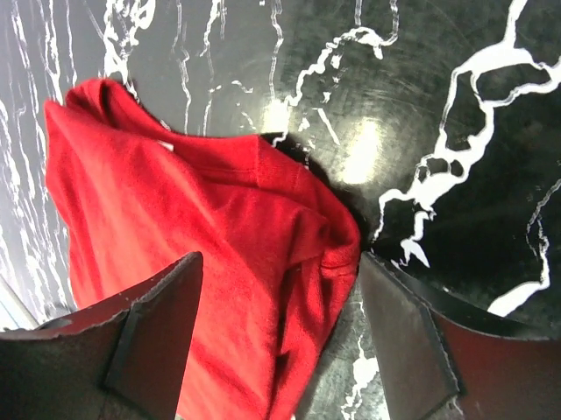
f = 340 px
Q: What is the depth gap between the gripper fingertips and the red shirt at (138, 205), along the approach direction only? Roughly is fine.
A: roughly 44 millimetres
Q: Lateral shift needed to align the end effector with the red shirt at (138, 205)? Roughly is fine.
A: 78 millimetres left
